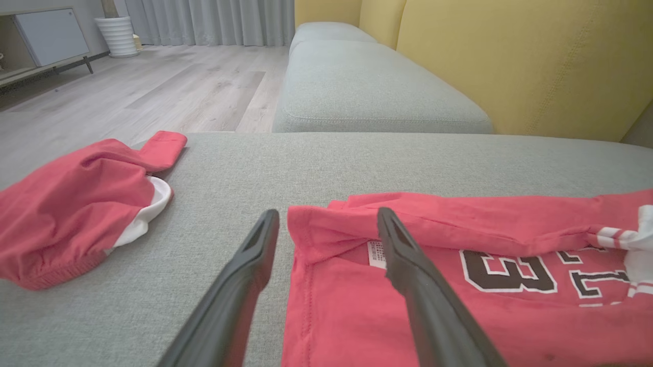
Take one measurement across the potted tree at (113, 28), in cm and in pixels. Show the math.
Real span ≈ 30.8 cm
Edge pixels: (102, 34), (130, 22)
Apparent span = √((130 − 102)² + (34 − 22)²) = 30 px
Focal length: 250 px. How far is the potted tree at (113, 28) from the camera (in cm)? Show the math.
Distance = focal length × real span / apparent span = 250 × 30.8 / 30 = 256.7 cm
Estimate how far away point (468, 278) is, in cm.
19.1
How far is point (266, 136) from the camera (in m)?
0.411
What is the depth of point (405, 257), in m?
0.077
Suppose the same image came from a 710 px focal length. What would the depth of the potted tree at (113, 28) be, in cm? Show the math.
Distance = focal length × real span / apparent span = 710 × 30.8 / 30 = 728.9 cm
